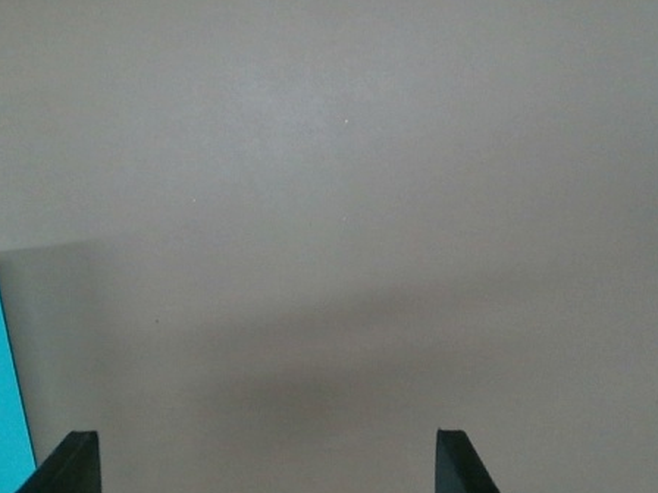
### Could you check if point (432, 99) is closer to the camera than 23 cm? Format: JSON
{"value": false}

### Please give distance of point (542, 413) from point (432, 99). Use centimetres. Format: JSON
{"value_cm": 33.0}

### For this image, determine the depth of point (542, 413). Use centimetres. Format: JSON
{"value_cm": 58.1}

### If I'm looking through this camera, how far away is point (178, 104), in centimetres? Format: JSON
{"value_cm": 53.6}

### Is it more than 30 cm from the camera to point (488, 75)? Format: JSON
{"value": true}

### Judging from the image, how far is point (172, 8) from point (488, 75), in centimetres? Format: JSON
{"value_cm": 30.7}

### Report the depth value at point (178, 154). Use centimetres. Format: JSON
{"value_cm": 54.2}

